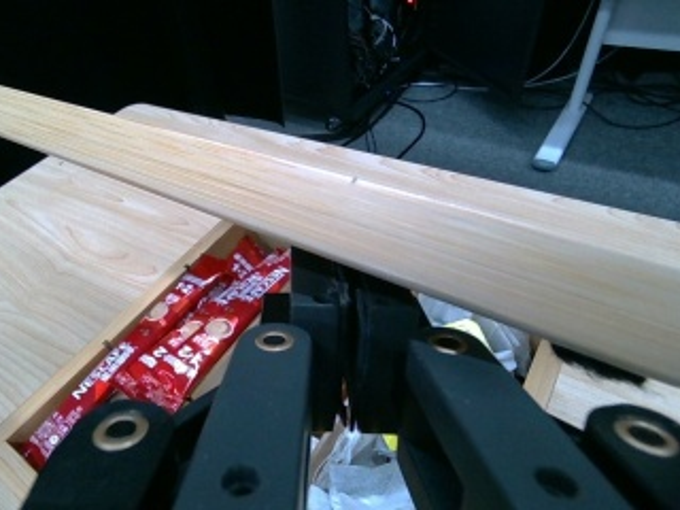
So how far away from us is pixel (659, 132) in this picture?
~1.57 m.
How much farther away does pixel (485, 96) sit than pixel (5, 366)?
~1.50 m.
Find the depth of pixel (621, 202).
~1.35 m.
What is the Euclidean distance between pixel (485, 96) and pixel (224, 83)?
~1.00 m.
How far is pixel (71, 32) located from pixel (659, 132)?
~1.73 m.
What depth does the camera see pixel (224, 83) at?
~1.51 m.
Looking at this photo, what's the depth of pixel (71, 32)?
~0.99 m.
How far does the camera sit from pixel (392, 451)?
~0.23 m.
